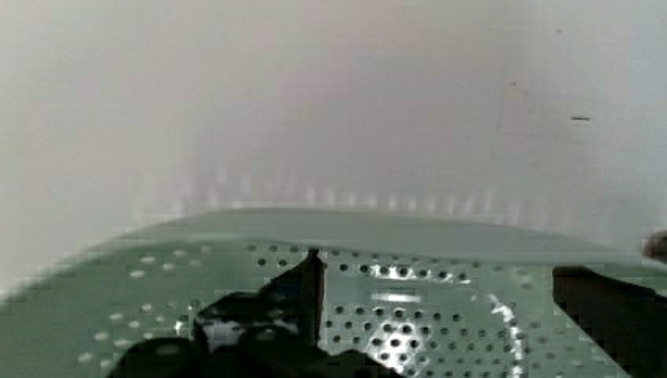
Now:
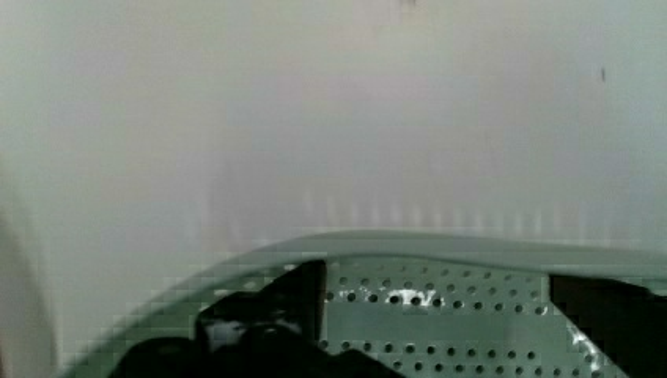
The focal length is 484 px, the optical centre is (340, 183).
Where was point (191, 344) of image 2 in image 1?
on the gripper
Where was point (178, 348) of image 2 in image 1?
on the gripper
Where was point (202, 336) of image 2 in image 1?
on the gripper
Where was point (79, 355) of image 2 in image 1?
out of view
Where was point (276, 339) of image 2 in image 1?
on the gripper
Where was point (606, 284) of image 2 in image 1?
on the gripper
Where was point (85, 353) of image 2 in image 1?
out of view
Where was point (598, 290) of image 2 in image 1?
on the gripper
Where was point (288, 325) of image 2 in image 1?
on the gripper
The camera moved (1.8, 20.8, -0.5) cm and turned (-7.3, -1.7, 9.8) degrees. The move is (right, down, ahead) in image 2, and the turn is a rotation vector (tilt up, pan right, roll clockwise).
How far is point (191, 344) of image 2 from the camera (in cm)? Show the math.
Match in image 1: it moves with the camera, so can't triangulate
Depth ≈ 9.9 cm
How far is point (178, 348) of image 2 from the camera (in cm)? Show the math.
Match in image 1: it moves with the camera, so can't triangulate
Depth ≈ 9.6 cm
